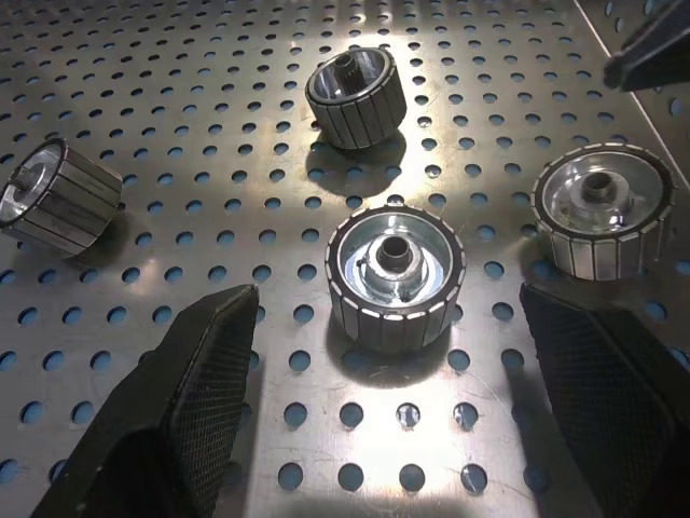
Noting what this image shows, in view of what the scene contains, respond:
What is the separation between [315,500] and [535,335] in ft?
0.216

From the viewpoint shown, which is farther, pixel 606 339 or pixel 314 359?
pixel 314 359

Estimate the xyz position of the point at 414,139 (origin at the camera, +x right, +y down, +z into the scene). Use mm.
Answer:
(28, -50, 172)

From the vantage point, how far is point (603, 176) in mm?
117

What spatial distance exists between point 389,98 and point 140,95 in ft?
0.427

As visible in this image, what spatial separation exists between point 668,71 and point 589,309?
0.180 ft

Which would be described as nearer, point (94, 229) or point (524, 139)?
point (94, 229)

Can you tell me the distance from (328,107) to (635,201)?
10.4cm

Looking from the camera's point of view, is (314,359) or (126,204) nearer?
(314,359)

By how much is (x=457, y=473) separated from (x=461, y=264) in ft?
0.166

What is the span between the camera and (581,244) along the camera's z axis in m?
0.118

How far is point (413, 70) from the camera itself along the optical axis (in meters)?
0.199

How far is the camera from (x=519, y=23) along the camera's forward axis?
214 millimetres

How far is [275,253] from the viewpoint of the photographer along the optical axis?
0.475ft

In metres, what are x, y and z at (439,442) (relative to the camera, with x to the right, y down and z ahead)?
(0.023, 0.045, 0.106)

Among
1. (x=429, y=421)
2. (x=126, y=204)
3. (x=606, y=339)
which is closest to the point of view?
(x=606, y=339)

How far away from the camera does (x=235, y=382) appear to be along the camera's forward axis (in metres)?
0.090

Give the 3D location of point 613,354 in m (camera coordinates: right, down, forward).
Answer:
(0.045, 0.016, 0.070)

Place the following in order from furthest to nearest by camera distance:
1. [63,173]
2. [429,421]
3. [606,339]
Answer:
[63,173]
[429,421]
[606,339]

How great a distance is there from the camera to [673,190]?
110 mm

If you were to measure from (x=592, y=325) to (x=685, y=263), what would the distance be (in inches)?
3.15

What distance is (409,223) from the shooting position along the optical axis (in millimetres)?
118

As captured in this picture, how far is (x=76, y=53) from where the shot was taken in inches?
9.15
